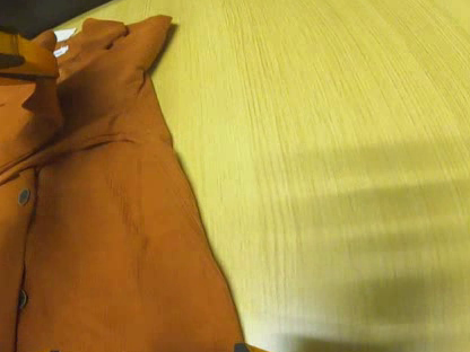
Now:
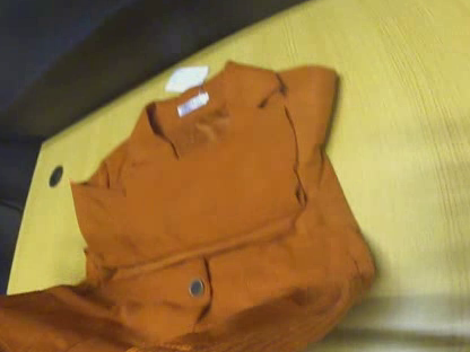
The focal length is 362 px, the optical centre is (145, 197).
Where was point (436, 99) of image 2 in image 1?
[258, 31]
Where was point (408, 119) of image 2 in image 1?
[228, 46]
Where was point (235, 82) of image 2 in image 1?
[90, 33]
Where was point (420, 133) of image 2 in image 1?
[237, 55]
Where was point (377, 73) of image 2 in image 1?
[211, 19]
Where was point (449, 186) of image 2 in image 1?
[258, 89]
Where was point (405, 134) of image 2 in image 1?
[222, 57]
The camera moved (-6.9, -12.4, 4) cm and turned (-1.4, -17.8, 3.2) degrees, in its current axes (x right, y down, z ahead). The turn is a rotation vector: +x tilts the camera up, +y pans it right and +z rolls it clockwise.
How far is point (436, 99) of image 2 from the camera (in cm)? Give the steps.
Same point in image 1: (258, 31)
Lens distortion: too large to triangulate
Estimated depth ≈ 26.2 cm
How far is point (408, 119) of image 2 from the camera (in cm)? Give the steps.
Same point in image 1: (228, 46)
Lens distortion: too large to triangulate
Estimated depth ≈ 28.4 cm
